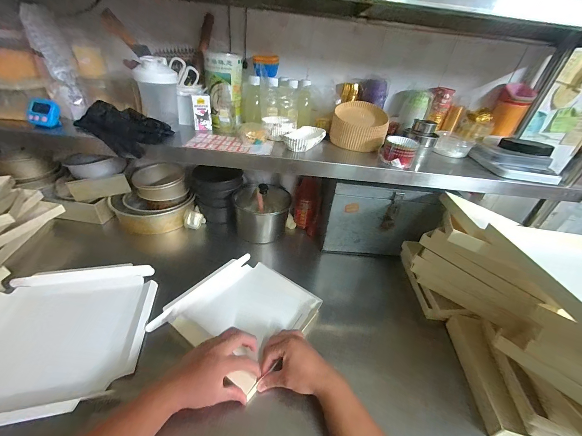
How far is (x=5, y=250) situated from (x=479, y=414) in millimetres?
1121

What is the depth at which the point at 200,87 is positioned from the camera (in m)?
0.671

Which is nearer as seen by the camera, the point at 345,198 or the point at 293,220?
the point at 345,198

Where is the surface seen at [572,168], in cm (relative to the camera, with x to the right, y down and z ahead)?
(68.5, -12.0, 59.5)

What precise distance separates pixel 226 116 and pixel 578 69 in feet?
3.285

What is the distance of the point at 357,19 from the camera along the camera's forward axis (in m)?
0.644

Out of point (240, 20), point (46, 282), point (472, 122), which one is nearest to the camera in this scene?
point (46, 282)

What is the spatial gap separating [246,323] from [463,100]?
0.883 metres

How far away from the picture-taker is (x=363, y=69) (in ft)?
2.414

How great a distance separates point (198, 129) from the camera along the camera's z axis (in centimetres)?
67.9

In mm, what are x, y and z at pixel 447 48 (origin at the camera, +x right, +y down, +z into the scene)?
(427, -462, 668)

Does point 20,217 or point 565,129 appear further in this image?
point 565,129

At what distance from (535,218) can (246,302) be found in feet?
2.665

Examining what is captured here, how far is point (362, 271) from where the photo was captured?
827 millimetres

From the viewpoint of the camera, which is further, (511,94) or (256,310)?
(511,94)

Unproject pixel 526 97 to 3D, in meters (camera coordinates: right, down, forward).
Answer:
(0.679, -0.346, 0.705)

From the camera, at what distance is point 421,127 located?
26.05 inches

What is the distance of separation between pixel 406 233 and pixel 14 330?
0.961 m

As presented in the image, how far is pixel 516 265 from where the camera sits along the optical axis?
1.307 ft

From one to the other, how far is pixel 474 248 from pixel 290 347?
376 mm

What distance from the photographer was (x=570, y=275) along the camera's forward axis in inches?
18.51

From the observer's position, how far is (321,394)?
0.405m

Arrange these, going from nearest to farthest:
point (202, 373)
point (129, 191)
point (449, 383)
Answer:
point (202, 373) → point (449, 383) → point (129, 191)
